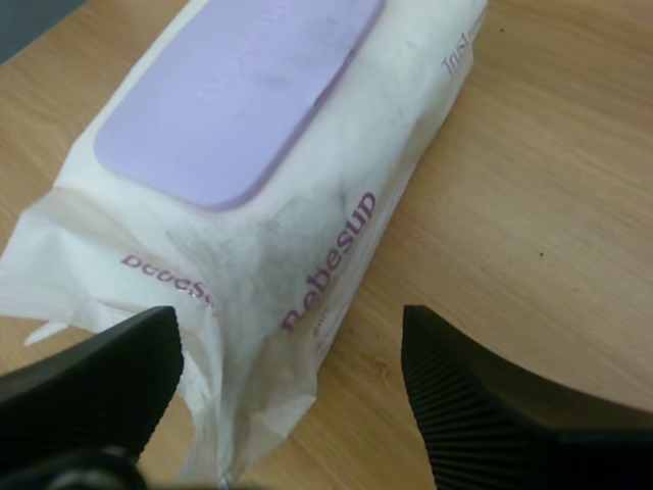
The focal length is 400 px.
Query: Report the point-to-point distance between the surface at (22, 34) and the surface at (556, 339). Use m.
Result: 0.381
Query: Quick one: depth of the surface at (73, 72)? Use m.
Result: 0.267
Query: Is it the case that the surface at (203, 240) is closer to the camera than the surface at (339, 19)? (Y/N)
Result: Y
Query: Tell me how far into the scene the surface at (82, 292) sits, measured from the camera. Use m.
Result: 0.136
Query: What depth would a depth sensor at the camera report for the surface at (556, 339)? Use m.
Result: 0.154
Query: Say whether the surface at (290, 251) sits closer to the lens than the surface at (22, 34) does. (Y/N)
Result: Y
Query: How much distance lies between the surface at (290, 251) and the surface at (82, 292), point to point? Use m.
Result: 0.081
